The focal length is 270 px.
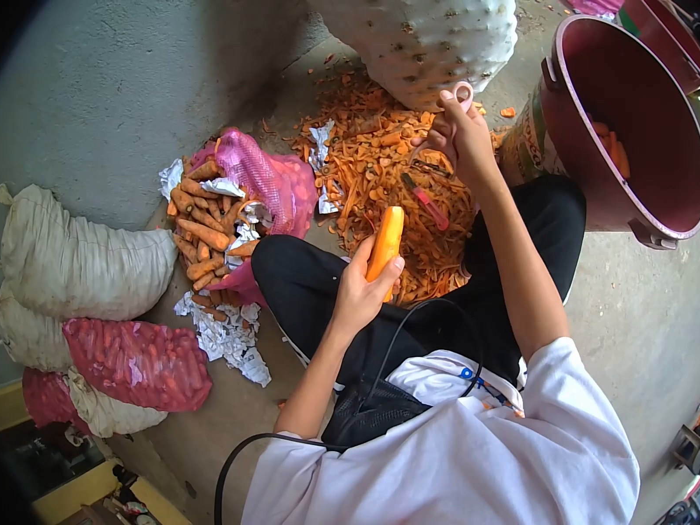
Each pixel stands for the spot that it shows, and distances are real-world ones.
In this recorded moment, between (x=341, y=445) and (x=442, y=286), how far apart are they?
54.6 centimetres

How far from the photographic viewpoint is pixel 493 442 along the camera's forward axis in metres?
0.187

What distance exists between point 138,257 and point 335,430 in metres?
0.949

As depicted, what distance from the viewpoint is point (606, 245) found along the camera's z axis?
1.973 feet

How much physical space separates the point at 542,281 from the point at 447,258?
1.472 feet

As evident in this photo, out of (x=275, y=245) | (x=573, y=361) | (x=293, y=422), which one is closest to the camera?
(x=573, y=361)

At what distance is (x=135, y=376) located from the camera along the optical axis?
68.1cm

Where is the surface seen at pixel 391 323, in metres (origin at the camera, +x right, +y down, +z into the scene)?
(0.066, 0.096, 0.416)

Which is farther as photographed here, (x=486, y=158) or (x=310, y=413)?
(x=310, y=413)

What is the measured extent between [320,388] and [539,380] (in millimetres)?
271

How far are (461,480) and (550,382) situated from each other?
13.5 cm

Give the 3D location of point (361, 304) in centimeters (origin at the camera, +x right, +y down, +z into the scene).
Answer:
(1.3, 5.0, 31.7)

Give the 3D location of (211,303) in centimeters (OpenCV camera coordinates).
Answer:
(-54.4, 16.0, 95.0)

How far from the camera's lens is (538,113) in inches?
13.60

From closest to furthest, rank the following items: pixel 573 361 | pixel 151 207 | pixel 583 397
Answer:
1. pixel 583 397
2. pixel 573 361
3. pixel 151 207

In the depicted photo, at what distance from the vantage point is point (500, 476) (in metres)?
0.146

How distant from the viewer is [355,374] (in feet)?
1.325

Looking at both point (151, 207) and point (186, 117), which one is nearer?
point (186, 117)

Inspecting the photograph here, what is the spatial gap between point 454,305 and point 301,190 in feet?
1.687

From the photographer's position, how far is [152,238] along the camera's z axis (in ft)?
2.953

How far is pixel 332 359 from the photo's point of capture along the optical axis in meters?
0.328

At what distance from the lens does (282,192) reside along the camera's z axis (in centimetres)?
62.9

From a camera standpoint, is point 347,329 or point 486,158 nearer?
point 486,158
